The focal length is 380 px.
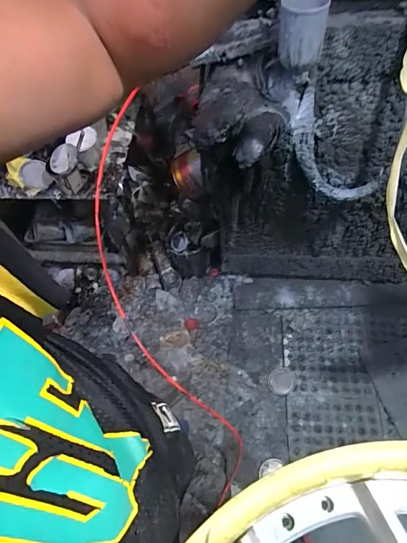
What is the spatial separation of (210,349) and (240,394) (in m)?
0.205

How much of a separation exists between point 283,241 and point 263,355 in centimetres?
44.4

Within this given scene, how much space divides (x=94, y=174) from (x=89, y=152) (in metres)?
0.073

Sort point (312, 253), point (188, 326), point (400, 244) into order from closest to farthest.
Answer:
point (400, 244) < point (312, 253) < point (188, 326)

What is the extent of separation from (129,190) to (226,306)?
1.987 ft

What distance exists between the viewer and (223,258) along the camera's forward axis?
4.897ft

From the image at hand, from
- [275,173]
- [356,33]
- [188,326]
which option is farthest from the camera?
[188,326]

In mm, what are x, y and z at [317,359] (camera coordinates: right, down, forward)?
(425, 325, 1411)

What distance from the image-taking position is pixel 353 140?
3.057 ft

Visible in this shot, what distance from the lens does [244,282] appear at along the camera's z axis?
1600 millimetres

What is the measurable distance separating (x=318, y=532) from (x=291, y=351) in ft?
1.860

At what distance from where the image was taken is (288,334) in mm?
1473

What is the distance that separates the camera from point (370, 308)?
58.45 inches

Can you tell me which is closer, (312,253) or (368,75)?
(368,75)

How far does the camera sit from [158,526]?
0.949 feet

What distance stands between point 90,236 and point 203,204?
49.5 centimetres

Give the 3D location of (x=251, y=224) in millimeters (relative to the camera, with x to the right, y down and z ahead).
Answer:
(157, -155, 1246)

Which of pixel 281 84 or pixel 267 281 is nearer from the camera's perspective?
pixel 281 84

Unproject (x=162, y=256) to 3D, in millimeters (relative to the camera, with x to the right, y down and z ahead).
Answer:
(-166, -60, 1551)

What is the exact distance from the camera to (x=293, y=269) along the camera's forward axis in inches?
58.60

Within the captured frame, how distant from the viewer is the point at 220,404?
135.4 cm

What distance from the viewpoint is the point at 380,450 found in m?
0.319

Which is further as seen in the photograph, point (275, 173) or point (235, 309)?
point (235, 309)
